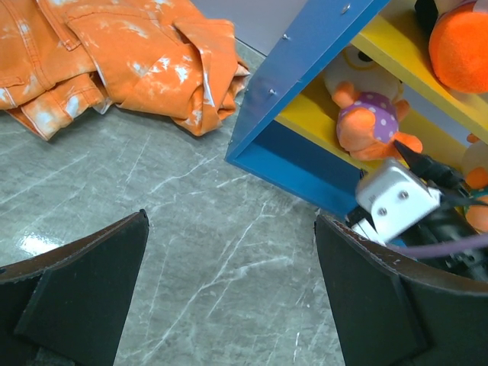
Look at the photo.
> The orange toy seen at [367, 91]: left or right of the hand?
right
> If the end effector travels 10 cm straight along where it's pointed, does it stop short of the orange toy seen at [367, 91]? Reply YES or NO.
YES
